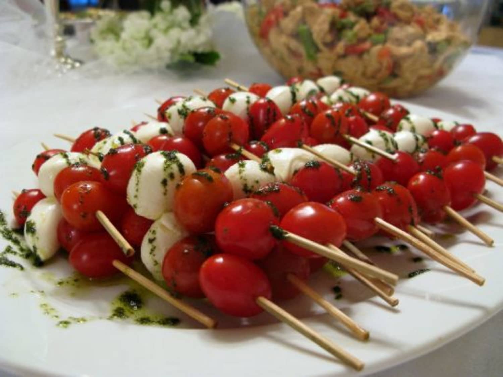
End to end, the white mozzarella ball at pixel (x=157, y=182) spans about 2.8 cm.
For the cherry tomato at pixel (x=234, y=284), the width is 2.6 cm.
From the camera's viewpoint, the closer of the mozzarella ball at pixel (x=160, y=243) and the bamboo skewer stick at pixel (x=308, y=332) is the bamboo skewer stick.
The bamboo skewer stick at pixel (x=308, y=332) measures 0.3 cm across.
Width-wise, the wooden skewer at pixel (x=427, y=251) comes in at 0.3 cm.
